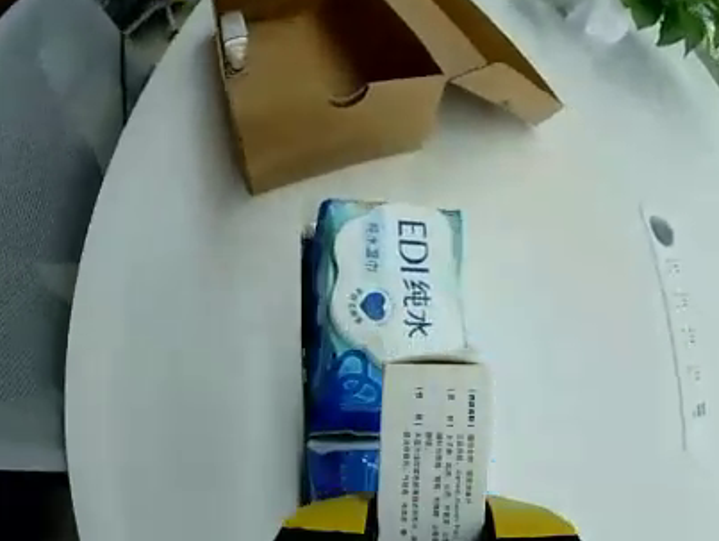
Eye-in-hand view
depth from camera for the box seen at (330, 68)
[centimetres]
36.4

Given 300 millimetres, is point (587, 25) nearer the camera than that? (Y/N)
N

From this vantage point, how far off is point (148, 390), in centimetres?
23.7

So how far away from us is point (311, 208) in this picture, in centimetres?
30.0

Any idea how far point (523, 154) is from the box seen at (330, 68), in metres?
0.221

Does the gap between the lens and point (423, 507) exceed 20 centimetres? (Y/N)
N

